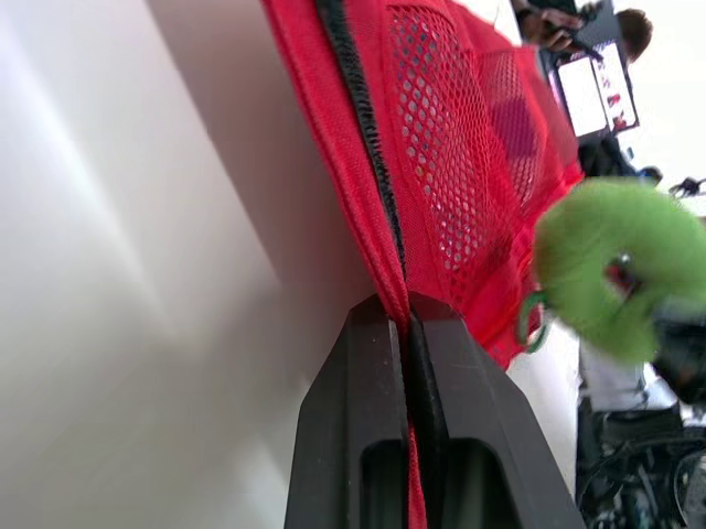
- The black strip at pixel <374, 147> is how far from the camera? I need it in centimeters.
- It's roughly 8.9 centimeters from the lens.
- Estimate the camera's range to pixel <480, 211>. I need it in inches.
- Looks like 5.6 inches.
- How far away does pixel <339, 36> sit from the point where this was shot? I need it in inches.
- Pixel <339, 36> sits about 3.2 inches away.
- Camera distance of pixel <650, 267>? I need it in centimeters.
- It's roughly 13.9 centimeters from the lens.
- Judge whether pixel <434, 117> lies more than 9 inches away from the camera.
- No
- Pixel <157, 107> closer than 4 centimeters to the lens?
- No
